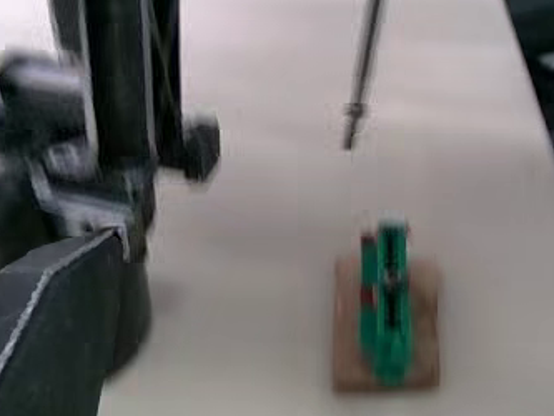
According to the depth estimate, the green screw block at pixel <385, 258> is nineteen centimetres from the camera.
